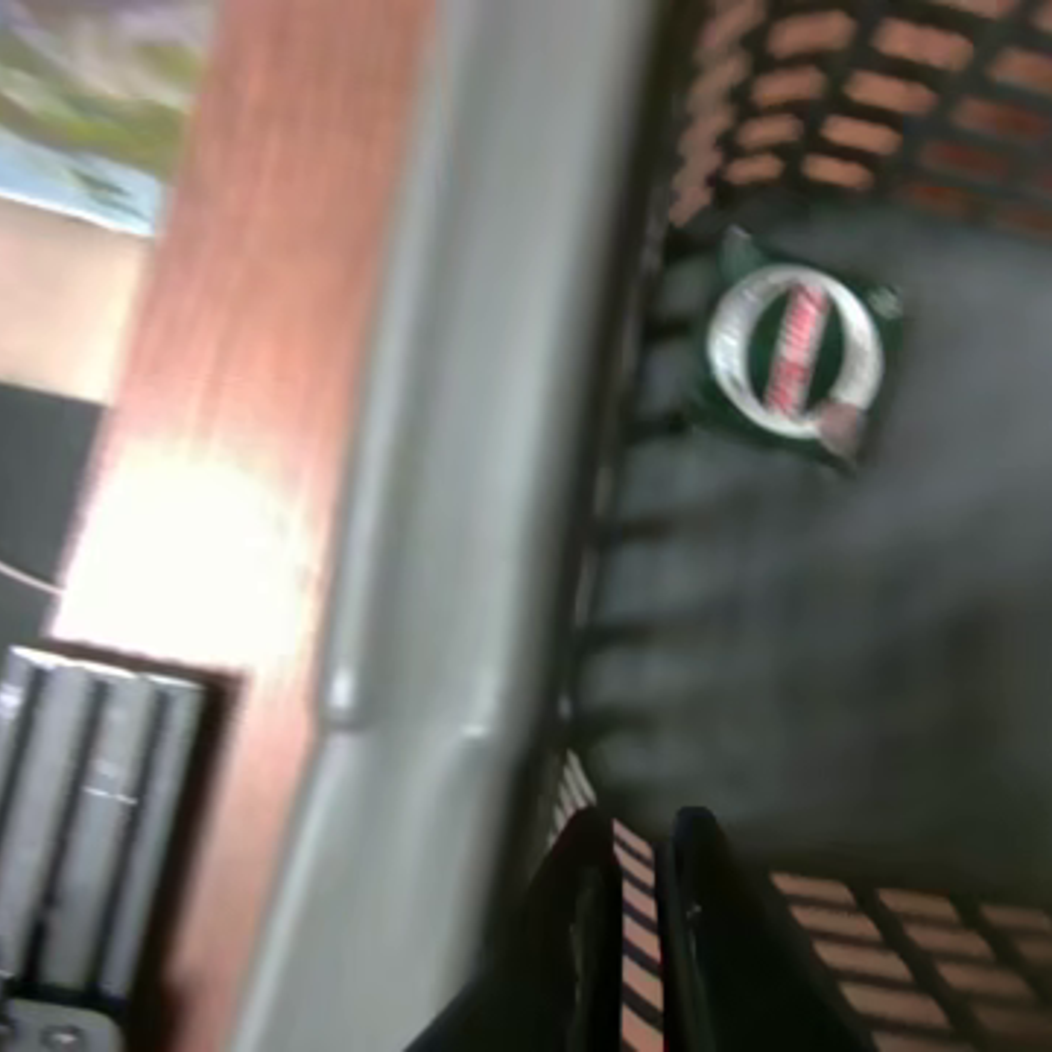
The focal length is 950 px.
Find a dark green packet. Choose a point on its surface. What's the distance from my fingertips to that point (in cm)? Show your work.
Where the fingertips would meet: at (621, 863), depth ≈ 9.5 cm
Dark green packet: at (802, 340), depth ≈ 30.5 cm
Forward = object depth - fingertip depth = 30.5 - 9.5 = 21.0 cm
Right of the fingertips ≈ 5.6 cm
Down from the fingertips ≈ -9.4 cm
Distance = sqrt(forward^2 + right^2 + down^2) = sqrt(21.0^2 + 5.6^2 + (-9.4)^2) = 23.7 cm
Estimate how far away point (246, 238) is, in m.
0.337
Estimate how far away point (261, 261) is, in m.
0.337
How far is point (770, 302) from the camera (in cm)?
30.6
